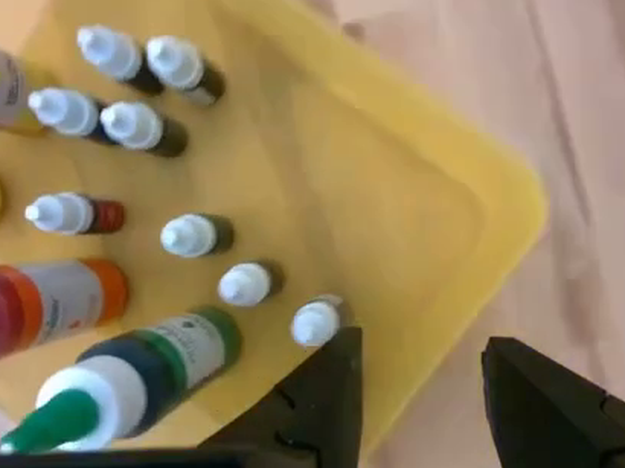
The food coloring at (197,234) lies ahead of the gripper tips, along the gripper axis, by 9.6 cm.
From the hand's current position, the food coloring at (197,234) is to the left.
